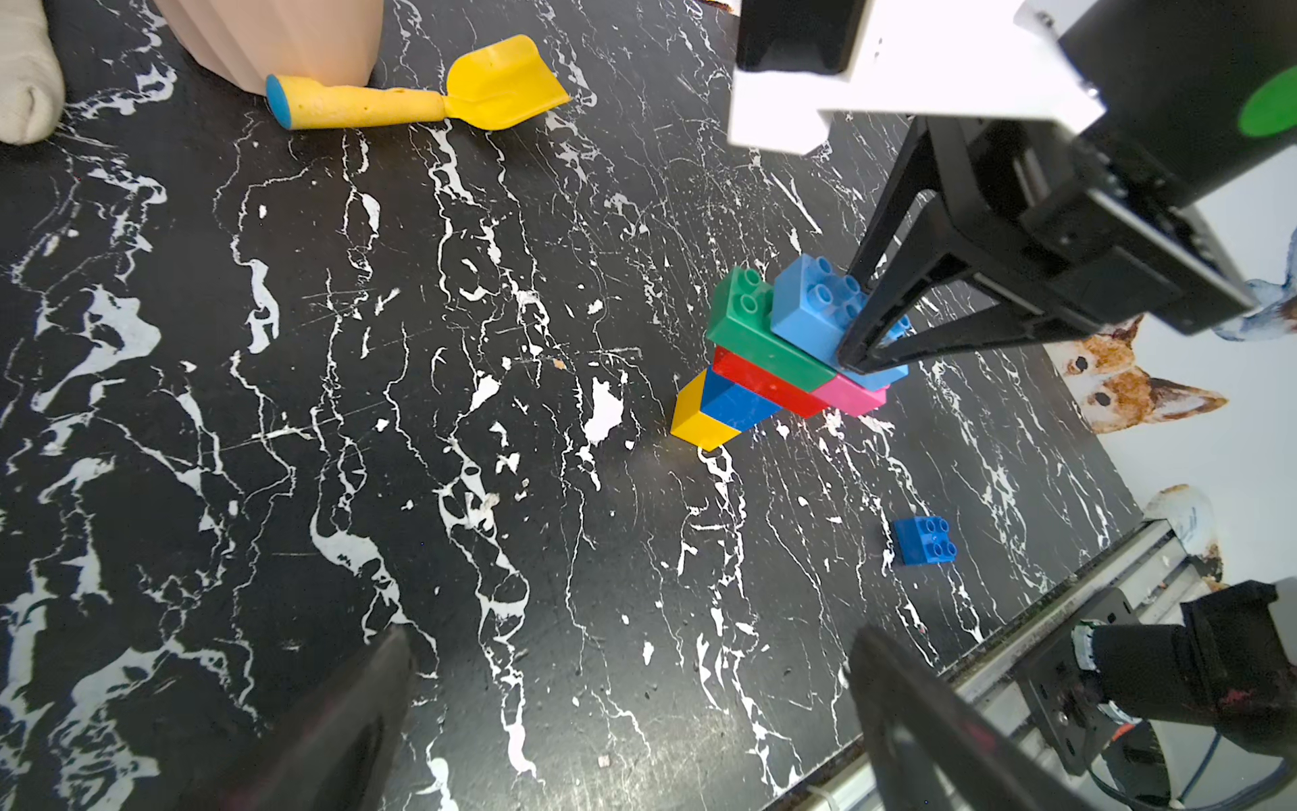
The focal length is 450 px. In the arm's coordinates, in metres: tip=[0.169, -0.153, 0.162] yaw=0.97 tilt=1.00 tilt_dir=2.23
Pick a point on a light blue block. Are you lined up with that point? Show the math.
Light blue block: pixel (817, 305)
Going straight down, the gripper lands at: (501, 646)
Offset right in the picture: about 0.093 m
Offset up in the picture: about 0.121 m
Picture right, in the arm's axes = (cos(yaw), sin(yaw)) = (cos(0.97), sin(0.97)) = (0.565, 0.825)
Picture up, in the arm's axes = (-sin(yaw), cos(yaw)) = (-0.825, 0.565)
Move = offset right * picture right + offset up * picture up = 0.093 * (0.565, 0.825) + 0.121 * (-0.825, 0.565) = (-0.047, 0.145) m
Target = tip + move = (0.169, -0.153) + (-0.047, 0.145) = (0.122, -0.008) m
Length of the move = sqrt((-0.047)^2 + 0.145^2) = 0.152 m
Lined up (within 0.02 m)? 0.152 >= 0.02, so no
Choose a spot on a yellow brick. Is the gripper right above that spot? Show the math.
Yellow brick: pixel (704, 432)
Going straight down, the gripper lands at: (501, 646)
Offset right in the picture: about 0.111 m
Offset up in the picture: about 0.114 m
Picture right, in the arm's axes = (cos(yaw), sin(yaw)) = (cos(0.97), sin(0.97)) = (0.565, 0.825)
Picture up, in the arm's axes = (-sin(yaw), cos(yaw)) = (-0.825, 0.565)
Move = offset right * picture right + offset up * picture up = 0.111 * (0.565, 0.825) + 0.114 * (-0.825, 0.565) = (-0.031, 0.156) m
Target = tip + move = (0.169, -0.153) + (-0.031, 0.156) = (0.138, 0.003) m
Length of the move = sqrt((-0.031)^2 + 0.156^2) = 0.159 m
Lined up (within 0.02 m)? 0.159 >= 0.02, so no
